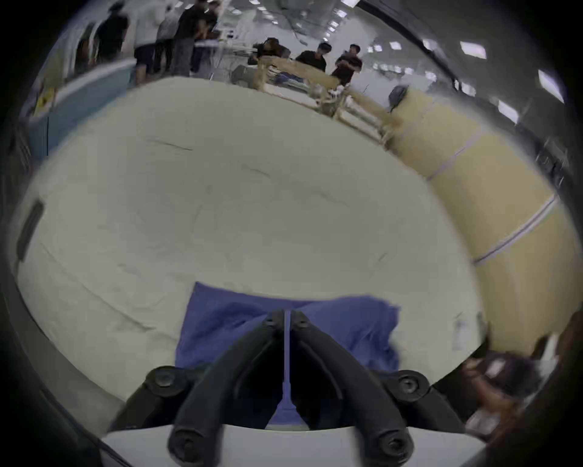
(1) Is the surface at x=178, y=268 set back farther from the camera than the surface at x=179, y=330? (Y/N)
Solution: Y
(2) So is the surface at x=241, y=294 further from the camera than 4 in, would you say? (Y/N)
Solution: Y
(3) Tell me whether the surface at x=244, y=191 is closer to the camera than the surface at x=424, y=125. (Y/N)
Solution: Y
